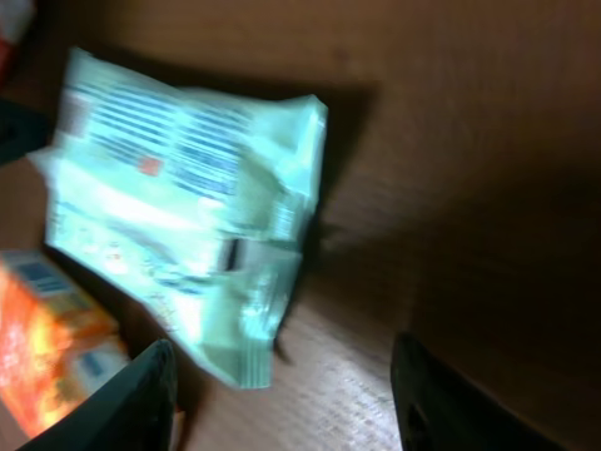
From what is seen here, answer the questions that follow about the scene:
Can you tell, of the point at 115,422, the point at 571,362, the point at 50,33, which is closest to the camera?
the point at 115,422

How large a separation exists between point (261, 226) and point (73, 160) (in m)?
0.085

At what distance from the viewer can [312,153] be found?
0.326 ft

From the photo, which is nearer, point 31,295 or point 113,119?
point 113,119

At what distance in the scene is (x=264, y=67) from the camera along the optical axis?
12.6cm

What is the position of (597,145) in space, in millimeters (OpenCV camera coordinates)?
(60, -16, 86)

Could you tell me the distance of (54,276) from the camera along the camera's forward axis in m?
0.175

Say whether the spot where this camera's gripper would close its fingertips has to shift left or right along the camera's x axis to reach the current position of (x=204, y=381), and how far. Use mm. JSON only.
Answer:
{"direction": "left", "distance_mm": 28}

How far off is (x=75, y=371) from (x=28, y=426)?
40 millimetres

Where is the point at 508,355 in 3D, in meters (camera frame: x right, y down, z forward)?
(0.047, 0.030, 0.095)

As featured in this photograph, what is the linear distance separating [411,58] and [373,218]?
0.042 meters

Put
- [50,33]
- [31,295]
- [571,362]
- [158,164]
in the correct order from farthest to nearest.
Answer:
1. [50,33]
2. [31,295]
3. [158,164]
4. [571,362]

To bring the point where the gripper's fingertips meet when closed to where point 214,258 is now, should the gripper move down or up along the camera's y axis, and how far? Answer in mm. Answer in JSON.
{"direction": "up", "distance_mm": 25}

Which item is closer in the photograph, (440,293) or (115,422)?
(115,422)

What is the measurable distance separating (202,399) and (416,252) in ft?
0.306

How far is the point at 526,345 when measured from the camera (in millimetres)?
93

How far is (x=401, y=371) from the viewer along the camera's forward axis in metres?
0.089

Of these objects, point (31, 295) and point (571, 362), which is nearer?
point (571, 362)

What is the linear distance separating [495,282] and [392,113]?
4.8 centimetres

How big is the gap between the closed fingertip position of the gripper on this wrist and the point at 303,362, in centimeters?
2.9

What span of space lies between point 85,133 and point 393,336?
12.3 cm

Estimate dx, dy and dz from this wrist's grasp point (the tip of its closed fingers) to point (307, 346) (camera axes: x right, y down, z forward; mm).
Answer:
(8, 2, 27)

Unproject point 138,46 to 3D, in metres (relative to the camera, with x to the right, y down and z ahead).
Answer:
(-0.064, -0.071, 0.156)

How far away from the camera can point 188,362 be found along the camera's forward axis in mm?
147

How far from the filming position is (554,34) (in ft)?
0.292

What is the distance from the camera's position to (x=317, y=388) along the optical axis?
0.120 metres

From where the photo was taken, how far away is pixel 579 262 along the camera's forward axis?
0.088 metres
